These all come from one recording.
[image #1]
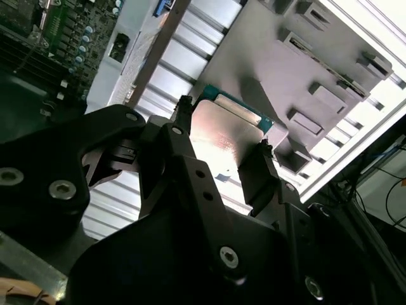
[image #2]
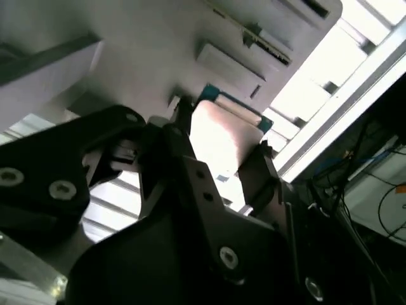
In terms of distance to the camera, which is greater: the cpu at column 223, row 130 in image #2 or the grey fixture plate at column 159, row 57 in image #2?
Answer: I think the grey fixture plate.
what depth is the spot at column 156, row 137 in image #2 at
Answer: The spot at column 156, row 137 in image #2 sits about 4.3 inches away.
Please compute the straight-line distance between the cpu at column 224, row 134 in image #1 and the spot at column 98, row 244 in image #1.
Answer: ~3.8 inches
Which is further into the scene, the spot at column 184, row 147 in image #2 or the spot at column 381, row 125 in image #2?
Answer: The spot at column 381, row 125 in image #2 is deeper.
